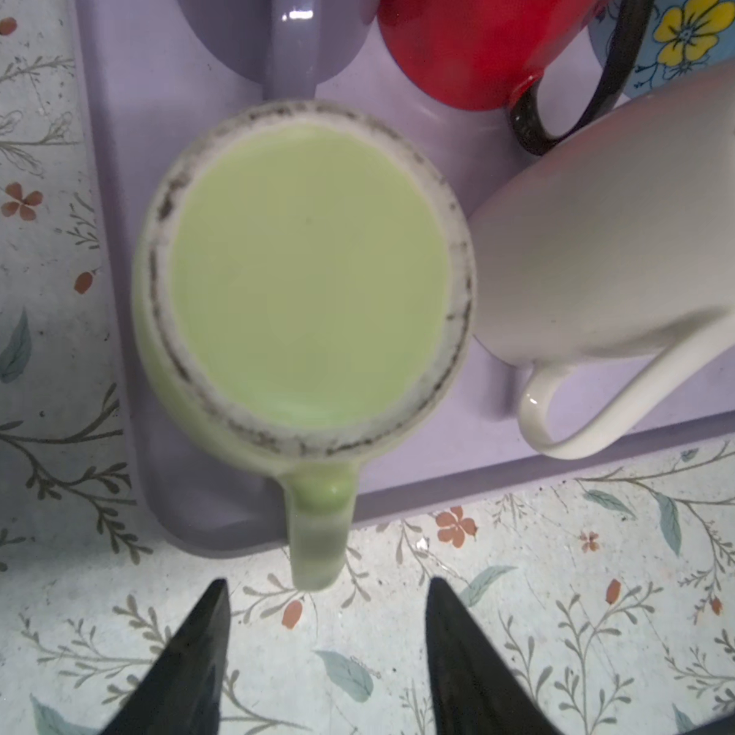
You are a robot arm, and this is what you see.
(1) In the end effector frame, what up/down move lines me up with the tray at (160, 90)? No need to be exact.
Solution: Up 11 cm.
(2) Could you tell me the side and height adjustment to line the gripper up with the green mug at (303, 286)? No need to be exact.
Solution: Left 0 cm, up 7 cm.
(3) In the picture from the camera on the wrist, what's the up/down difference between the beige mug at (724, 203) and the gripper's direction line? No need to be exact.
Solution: Up 8 cm.
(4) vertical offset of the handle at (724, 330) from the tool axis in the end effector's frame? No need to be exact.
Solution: Up 5 cm.
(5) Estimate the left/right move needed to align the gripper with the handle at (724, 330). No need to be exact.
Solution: Right 11 cm.
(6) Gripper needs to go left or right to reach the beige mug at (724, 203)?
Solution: Right.
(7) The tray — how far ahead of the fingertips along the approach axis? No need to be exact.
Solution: 13 cm.
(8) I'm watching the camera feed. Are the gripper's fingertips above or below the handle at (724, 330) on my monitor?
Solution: Below.
